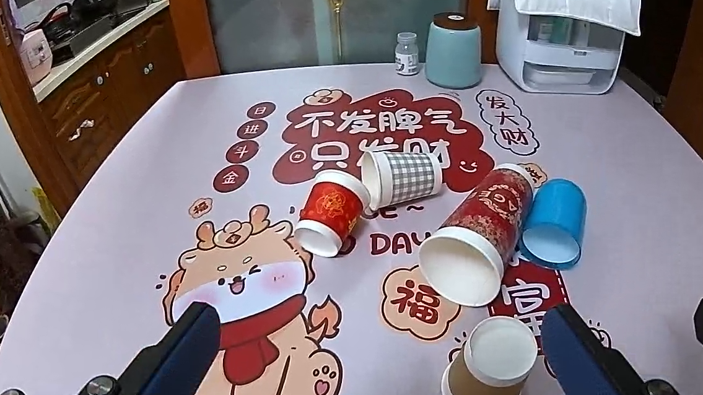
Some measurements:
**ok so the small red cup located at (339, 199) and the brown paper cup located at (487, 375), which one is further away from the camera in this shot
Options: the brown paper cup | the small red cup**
the small red cup

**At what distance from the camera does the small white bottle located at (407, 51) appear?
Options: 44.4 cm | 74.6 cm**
74.6 cm

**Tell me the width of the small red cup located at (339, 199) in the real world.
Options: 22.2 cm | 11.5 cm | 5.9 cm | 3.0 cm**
5.9 cm

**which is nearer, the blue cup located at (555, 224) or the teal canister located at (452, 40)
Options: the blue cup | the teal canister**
the blue cup

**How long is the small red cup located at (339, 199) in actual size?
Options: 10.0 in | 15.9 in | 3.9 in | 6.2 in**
3.9 in

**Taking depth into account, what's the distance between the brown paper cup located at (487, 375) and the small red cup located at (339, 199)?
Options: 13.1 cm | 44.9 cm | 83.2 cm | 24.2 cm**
24.2 cm

